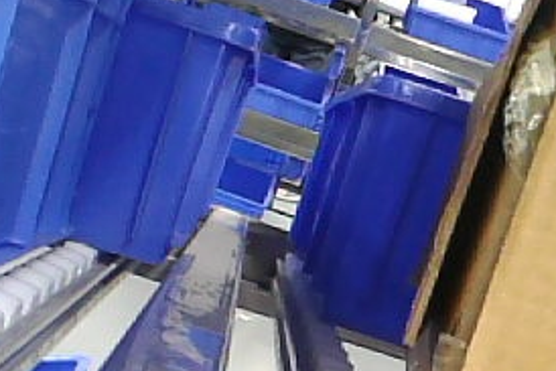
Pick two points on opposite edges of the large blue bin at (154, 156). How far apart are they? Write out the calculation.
Actual span: about 16.9 cm
Edge pixels: (123, 254), (202, 9)
Apparent span = sqrt((202 - 123)^2 + (254 - 9)^2) = 257 px
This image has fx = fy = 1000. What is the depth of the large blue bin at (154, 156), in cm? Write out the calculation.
Depth = focal length * actual span / apparent span = 1000 * 16.9 / 257 = 65.8 cm
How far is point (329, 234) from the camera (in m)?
0.703
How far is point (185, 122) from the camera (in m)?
0.662
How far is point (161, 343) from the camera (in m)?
0.364
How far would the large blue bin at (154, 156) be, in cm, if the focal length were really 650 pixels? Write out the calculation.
Depth = focal length * actual span / apparent span = 650 * 16.9 / 257 = 42.7 cm
